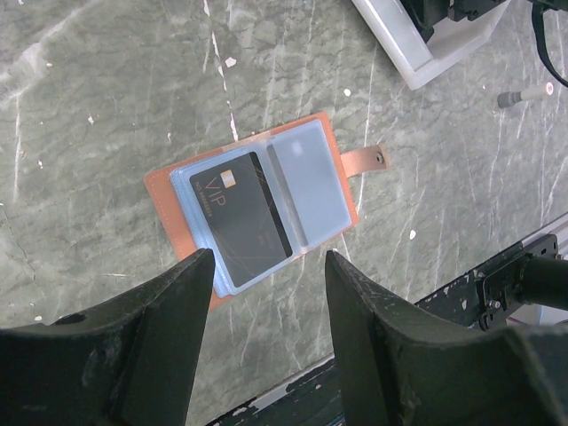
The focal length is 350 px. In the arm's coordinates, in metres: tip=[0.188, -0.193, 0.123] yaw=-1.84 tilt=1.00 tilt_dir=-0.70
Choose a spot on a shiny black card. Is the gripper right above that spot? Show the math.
Shiny black card: pixel (240, 216)
Going straight down, the gripper lands at: (206, 242)
Gap right in the image ≈ 0.024 m
Gap up in the image ≈ 0.018 m
Image right, in the arm's axes = (cos(yaw), sin(yaw)) = (cos(-1.84), sin(-1.84)) = (-0.266, -0.964)
Image up, in the arm's axes = (-sin(yaw), cos(yaw)) = (0.964, -0.266)
Move = gap right · image right + gap up · image up = 0.024 · (-0.266, -0.964) + 0.018 · (0.964, -0.266) = (0.011, -0.028) m
New position = tip + move = (0.188, -0.193) + (0.011, -0.028) = (0.199, -0.221) m
Distance to move = √(0.011² + (-0.028)²) = 0.030 m
Lined up (within 0.02 m)? 0.030 ≥ 0.02, so no
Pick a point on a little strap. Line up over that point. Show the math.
Little strap: pixel (366, 160)
Going straight down, the gripper lands at: (206, 242)
Gap right in the image ≈ 0.138 m
Gap up in the image ≈ 0.066 m
Image right, in the arm's axes = (cos(yaw), sin(yaw)) = (cos(-1.84), sin(-1.84)) = (-0.266, -0.964)
Image up, in the arm's axes = (-sin(yaw), cos(yaw)) = (0.964, -0.266)
Move = gap right · image right + gap up · image up = 0.138 · (-0.266, -0.964) + 0.066 · (0.964, -0.266) = (0.027, -0.151) m
New position = tip + move = (0.188, -0.193) + (0.027, -0.151) = (0.215, -0.344) m
Distance to move = √(0.027² + (-0.151)²) = 0.153 m
Already lined up (within 0.02 m)? 0.153 ≥ 0.02, so no
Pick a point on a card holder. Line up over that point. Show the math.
Card holder: pixel (161, 189)
Going straight down, the gripper lands at: (206, 242)
Gap right in the image ≈ -0.029 m
Gap up in the image ≈ 0.036 m
Image right, in the arm's axes = (cos(yaw), sin(yaw)) = (cos(-1.84), sin(-1.84)) = (-0.266, -0.964)
Image up, in the arm's axes = (-sin(yaw), cos(yaw)) = (0.964, -0.266)
Move = gap right · image right + gap up · image up = -0.029 · (-0.266, -0.964) + 0.036 · (0.964, -0.266) = (0.042, 0.018) m
New position = tip + move = (0.188, -0.193) + (0.042, 0.018) = (0.230, -0.175) m
Distance to move = √(0.042² + 0.018²) = 0.046 m
Already lined up (within 0.02 m)? 0.046 ≥ 0.02, so no
